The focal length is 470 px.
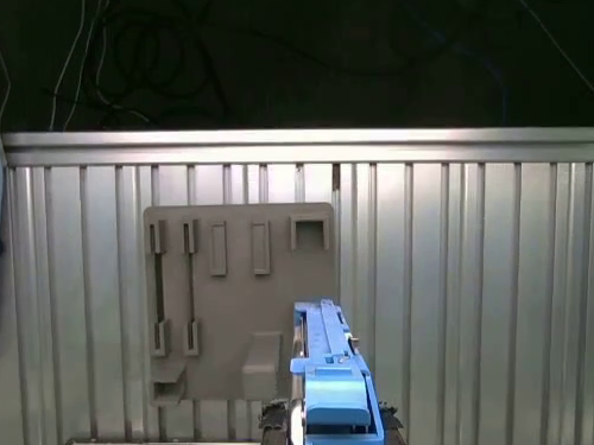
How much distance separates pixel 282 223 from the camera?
507mm

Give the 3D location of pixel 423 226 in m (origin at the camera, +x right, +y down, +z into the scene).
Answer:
(0.139, 0.004, 0.517)

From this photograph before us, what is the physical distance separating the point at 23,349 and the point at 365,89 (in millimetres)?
1066

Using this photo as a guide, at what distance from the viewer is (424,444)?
52.3cm

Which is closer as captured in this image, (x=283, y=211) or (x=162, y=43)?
(x=283, y=211)

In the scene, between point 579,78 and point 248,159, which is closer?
point 248,159

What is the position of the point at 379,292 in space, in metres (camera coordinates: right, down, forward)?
(0.091, 0.078, 0.519)

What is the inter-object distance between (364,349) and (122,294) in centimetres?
27.7

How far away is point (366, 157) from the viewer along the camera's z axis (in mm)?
514

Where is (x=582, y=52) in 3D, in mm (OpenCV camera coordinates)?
(782, -464, 1302)

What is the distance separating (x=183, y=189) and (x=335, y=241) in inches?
6.92

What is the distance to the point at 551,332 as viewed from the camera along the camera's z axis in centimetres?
51.8

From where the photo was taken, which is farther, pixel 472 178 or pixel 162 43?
pixel 162 43

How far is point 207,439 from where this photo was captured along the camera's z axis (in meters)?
0.522

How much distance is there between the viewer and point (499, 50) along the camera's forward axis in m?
1.302

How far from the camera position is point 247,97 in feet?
4.347

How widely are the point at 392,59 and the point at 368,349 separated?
3.275 feet

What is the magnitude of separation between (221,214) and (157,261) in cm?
8.5

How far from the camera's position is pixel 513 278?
1.698 feet

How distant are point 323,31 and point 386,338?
1020 millimetres

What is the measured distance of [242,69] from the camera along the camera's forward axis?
51.96 inches
